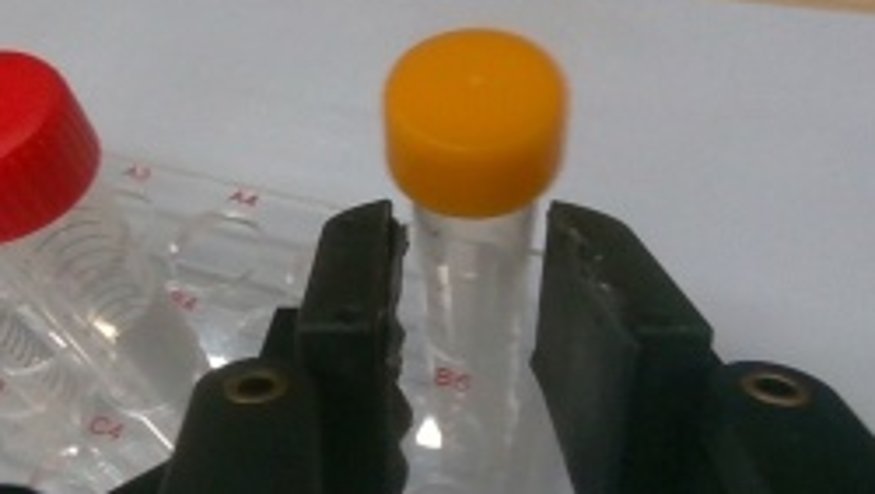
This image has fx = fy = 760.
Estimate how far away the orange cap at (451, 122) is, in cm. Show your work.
Physical size ≈ 1.9 cm
Edge pixels: (386, 122), (565, 122)
Apparent size = 565 − 386 = 179 px
Distance from the camera = focal length × physical size ÷ apparent size = 760 × 1.9 ÷ 179 = 8.1 cm
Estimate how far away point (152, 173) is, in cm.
24.7
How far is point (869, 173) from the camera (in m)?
0.219
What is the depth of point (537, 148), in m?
0.081
